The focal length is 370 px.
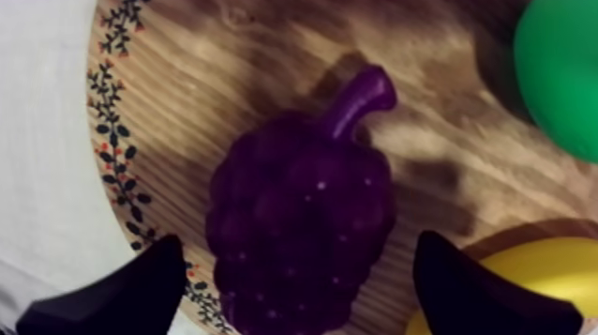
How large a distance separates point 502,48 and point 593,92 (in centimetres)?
5.3

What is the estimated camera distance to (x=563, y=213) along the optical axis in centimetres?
13.3

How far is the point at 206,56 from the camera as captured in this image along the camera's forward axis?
139 mm

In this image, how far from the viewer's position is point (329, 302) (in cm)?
11.6

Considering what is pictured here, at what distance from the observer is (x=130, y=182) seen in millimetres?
158

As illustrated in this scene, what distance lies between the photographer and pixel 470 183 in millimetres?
138

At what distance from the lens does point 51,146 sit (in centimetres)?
17.5

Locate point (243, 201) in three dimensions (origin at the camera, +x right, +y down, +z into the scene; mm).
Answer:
(-17, 10, 109)

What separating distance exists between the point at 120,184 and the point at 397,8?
14.3 centimetres

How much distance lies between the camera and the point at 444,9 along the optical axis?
0.389ft

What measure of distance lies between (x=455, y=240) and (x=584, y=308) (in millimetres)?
66

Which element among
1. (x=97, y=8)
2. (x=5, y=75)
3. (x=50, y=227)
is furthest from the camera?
(x=50, y=227)

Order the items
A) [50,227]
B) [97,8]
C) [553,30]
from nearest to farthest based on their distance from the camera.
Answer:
1. [553,30]
2. [97,8]
3. [50,227]

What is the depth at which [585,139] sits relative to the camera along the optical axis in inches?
3.18

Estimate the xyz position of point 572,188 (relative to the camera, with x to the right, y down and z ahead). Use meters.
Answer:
(0.121, 0.009, 0.128)

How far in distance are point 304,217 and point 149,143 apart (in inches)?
3.47

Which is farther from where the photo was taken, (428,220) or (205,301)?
(205,301)

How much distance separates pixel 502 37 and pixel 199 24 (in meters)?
0.119

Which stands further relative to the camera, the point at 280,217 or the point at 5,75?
the point at 5,75

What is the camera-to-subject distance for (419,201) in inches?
5.66

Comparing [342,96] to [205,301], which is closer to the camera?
[342,96]

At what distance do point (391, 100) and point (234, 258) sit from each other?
70 mm

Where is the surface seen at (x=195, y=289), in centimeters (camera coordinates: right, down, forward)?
(-5.2, 6.1, 17.0)
